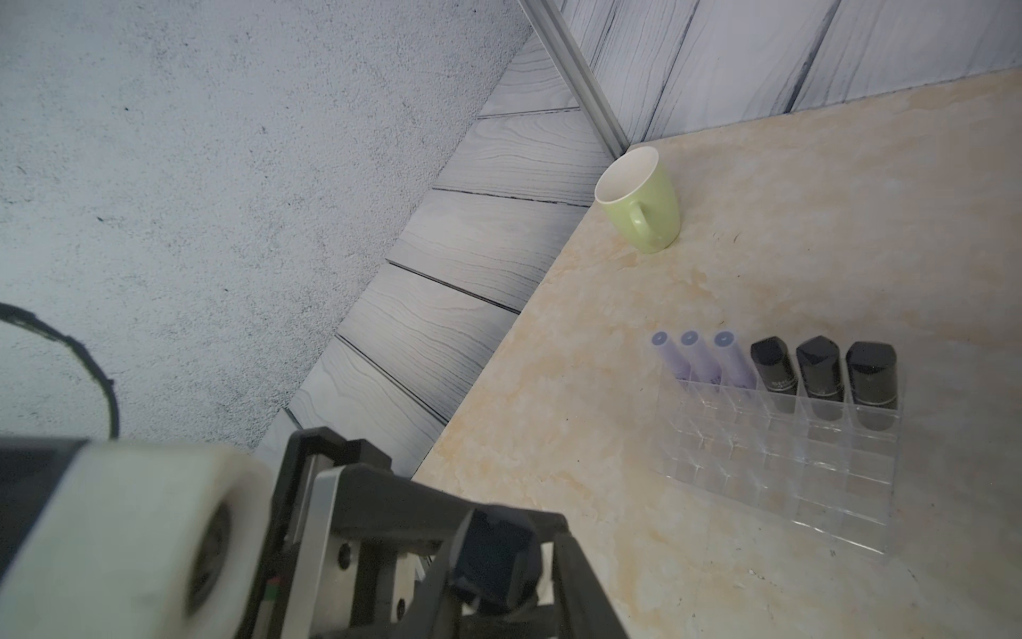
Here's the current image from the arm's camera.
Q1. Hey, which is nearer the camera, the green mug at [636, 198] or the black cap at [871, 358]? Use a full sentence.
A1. Checking the green mug at [636, 198] against the black cap at [871, 358], the one with less depth is the black cap.

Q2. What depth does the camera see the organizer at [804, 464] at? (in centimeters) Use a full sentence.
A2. The organizer at [804, 464] appears at a camera distance of 26.6 cm.

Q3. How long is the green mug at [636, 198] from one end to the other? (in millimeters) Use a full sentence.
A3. Measured along its longest side, the green mug at [636, 198] is about 119 mm.

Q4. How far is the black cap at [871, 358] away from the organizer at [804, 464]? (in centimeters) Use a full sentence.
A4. The organizer at [804, 464] lies at a distance from the black cap at [871, 358] of about 10.5 cm.

